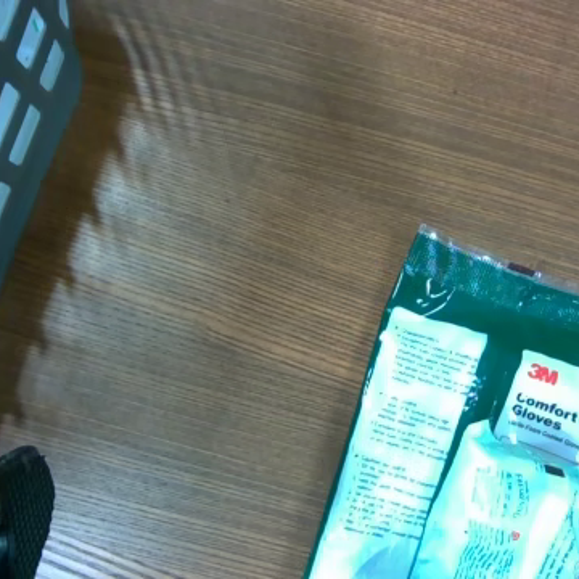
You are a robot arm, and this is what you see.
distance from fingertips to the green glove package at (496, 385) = 198 mm
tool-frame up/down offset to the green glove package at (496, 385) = 91 mm down
